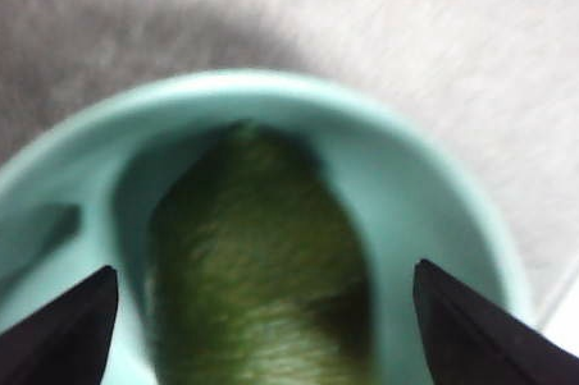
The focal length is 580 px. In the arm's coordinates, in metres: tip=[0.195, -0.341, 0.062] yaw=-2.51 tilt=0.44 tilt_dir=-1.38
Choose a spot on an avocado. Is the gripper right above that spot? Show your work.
Avocado: at (259, 307)
Going straight down, the gripper lands at: (273, 279)
Error right in the picture ≈ -0.005 m
Error up in the picture ≈ -0.004 m
Picture right, in the arm's axes = (cos(yaw), sin(yaw)) = (cos(-2.51), sin(-2.51)) = (-0.807, -0.590)
Picture up, in the arm's axes = (-sin(yaw), cos(yaw)) = (0.590, -0.807)
Move = error right × picture right + error up × picture up = -0.005 × (-0.807, -0.590) + (-0.004) × (0.590, -0.807) = (0.002, 0.006) m
Goal = tip + move = (0.195, -0.341) + (0.002, 0.006) = (0.197, -0.335) m
Length of the move = √(0.002² + 0.006²) = 0.006 m
Lined up (within 0.02 m)? 0.006 < 0.02, so yes
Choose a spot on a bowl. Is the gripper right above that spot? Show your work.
Bowl: at (425, 165)
Going straight down, the gripper lands at: (273, 279)
Error right in the picture ≈ 0.033 m
Error up in the picture ≈ 0.024 m
Picture right, in the arm's axes = (cos(yaw), sin(yaw)) = (cos(-2.51), sin(-2.51)) = (-0.807, -0.590)
Picture up, in the arm's axes = (-sin(yaw), cos(yaw)) = (0.590, -0.807)
Move = error right × picture right + error up × picture up = 0.033 × (-0.807, -0.590) + 0.024 × (0.590, -0.807) = (-0.012, -0.039) m
Goal = tip + move = (0.195, -0.341) + (-0.012, -0.039) = (0.183, -0.380) m
Length of the move = √((-0.012)² + (-0.039)²) = 0.041 m
Lined up (within 0.02 m)? 0.041 ≥ 0.02, so no
